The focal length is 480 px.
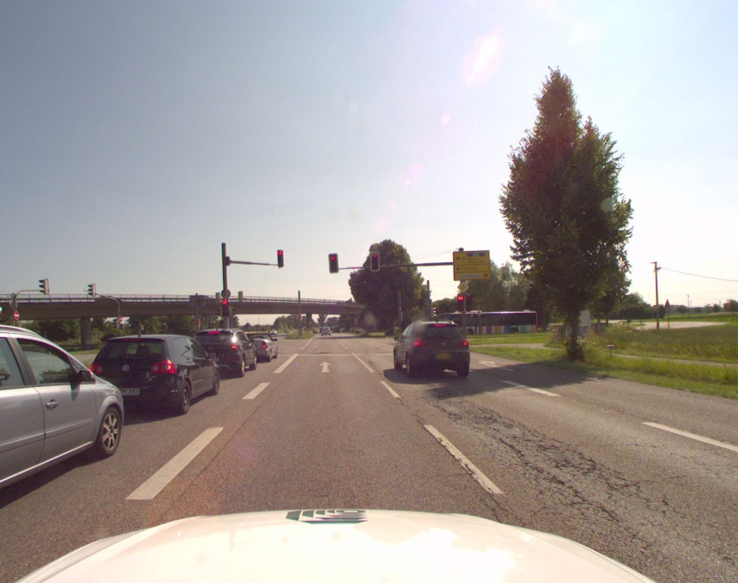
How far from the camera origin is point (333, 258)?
112 feet

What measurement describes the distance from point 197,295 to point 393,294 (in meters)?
29.3

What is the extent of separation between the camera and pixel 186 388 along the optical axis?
8.57 m

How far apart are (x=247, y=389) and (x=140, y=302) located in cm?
6725

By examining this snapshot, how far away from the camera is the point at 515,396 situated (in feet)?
34.3

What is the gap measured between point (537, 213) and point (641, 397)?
10801mm

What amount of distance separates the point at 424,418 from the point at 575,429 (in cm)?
218

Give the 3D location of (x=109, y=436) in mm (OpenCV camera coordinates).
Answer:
(-3180, 1743, 5504)

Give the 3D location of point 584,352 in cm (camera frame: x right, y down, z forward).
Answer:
(865, 250, 2060)

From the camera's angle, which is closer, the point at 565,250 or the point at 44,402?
the point at 44,402

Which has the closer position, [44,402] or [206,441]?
[44,402]

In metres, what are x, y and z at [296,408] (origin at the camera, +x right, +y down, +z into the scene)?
(-1.39, 2.19, 8.94)

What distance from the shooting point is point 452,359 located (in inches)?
546

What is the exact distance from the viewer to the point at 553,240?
19519mm

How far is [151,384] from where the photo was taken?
7903mm

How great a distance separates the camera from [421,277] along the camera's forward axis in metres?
75.8

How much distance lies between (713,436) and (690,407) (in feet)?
8.36

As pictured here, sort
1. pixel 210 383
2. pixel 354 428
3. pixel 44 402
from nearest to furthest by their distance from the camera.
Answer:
pixel 44 402
pixel 354 428
pixel 210 383

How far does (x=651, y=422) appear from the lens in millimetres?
7653

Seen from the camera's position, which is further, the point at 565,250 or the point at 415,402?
the point at 565,250

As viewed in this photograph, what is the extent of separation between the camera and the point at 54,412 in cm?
434

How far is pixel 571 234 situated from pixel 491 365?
5.67m

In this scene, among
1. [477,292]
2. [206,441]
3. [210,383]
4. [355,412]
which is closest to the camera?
[206,441]
